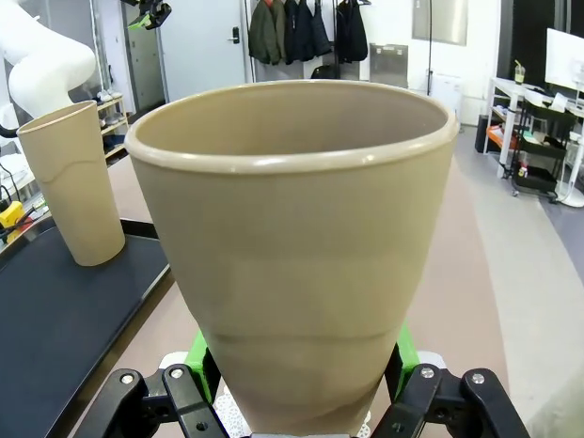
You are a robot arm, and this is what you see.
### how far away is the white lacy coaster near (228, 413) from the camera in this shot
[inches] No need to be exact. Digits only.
7

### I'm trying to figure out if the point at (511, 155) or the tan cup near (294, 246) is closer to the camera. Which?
tan cup near (294, 246)

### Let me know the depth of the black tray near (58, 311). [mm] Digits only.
259

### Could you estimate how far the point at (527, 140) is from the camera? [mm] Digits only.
1918

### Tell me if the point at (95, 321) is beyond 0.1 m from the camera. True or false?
True.

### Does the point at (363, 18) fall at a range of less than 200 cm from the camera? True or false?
False.

